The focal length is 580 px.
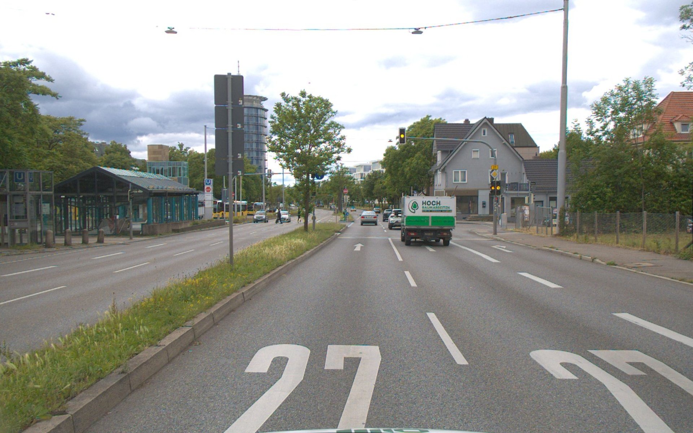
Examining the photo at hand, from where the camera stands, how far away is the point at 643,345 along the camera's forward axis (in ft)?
22.3

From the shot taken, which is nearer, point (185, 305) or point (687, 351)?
point (687, 351)

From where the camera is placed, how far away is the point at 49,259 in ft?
72.5

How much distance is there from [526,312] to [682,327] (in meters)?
2.15

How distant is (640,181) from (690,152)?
3.50 meters

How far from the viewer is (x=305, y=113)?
3145cm

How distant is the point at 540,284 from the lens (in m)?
12.5

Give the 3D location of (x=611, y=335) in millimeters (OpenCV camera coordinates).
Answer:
(3291, 1476, 7394)

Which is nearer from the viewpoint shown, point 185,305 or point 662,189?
point 185,305

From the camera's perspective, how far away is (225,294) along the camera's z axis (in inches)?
354

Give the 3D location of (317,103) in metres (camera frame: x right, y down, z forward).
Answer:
(-1.84, -5.56, 30.97)

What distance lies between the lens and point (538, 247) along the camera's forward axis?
2427cm

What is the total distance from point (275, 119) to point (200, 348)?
987 inches

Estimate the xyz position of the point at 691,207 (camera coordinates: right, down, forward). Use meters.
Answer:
(16.61, -0.26, 28.53)

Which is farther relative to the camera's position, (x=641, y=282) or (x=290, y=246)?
(x=290, y=246)

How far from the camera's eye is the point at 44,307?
33.1 feet

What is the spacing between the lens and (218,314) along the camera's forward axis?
7.85 metres

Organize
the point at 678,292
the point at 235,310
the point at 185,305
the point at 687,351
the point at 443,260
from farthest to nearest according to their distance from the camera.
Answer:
the point at 443,260 → the point at 678,292 → the point at 235,310 → the point at 185,305 → the point at 687,351

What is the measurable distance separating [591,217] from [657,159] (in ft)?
13.8

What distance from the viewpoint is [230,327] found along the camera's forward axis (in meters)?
7.65

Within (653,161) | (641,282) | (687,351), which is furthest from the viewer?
(653,161)

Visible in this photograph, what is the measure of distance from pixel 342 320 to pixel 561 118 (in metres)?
24.6

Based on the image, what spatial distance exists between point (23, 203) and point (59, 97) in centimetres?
1259
